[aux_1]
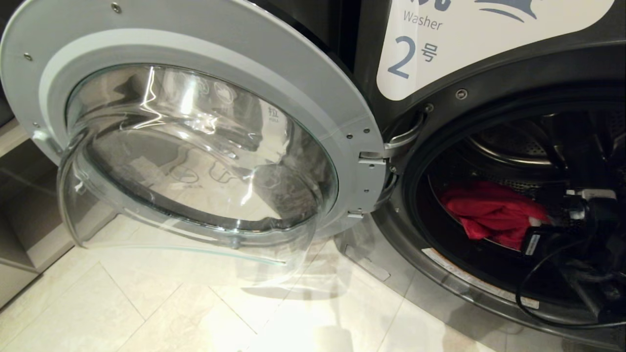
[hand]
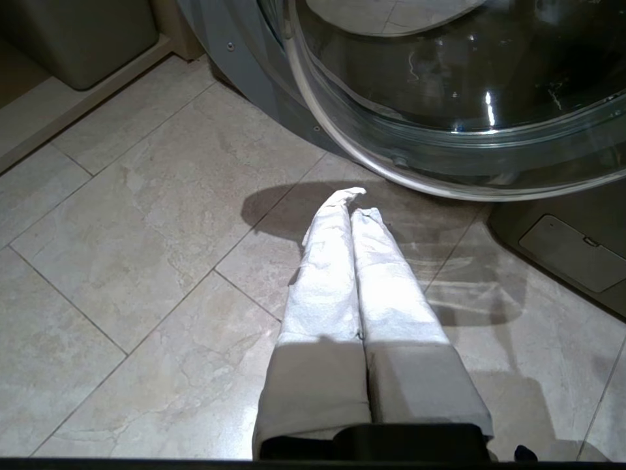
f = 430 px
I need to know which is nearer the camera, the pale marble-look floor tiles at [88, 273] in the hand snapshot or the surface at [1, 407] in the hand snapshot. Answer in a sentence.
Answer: In the depth comparison of the pale marble-look floor tiles at [88, 273] in the hand snapshot and the surface at [1, 407] in the hand snapshot, the closer one is the surface at [1, 407] in the hand snapshot.
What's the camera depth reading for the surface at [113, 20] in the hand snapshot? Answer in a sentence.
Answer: The range from the camera to the surface at [113, 20] in the hand snapshot is 34.0 inches.
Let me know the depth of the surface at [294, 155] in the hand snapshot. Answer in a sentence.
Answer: The camera sees the surface at [294, 155] in the hand snapshot at a depth of 34.7 inches.
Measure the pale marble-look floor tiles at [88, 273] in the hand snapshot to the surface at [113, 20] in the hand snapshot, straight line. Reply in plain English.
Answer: Straight-line distance, the pale marble-look floor tiles at [88, 273] in the hand snapshot to the surface at [113, 20] in the hand snapshot: 20.6 inches.
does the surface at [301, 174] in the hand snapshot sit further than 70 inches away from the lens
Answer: no
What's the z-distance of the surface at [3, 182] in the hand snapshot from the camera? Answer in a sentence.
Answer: The camera is separated from the surface at [3, 182] in the hand snapshot by 32.3 inches.
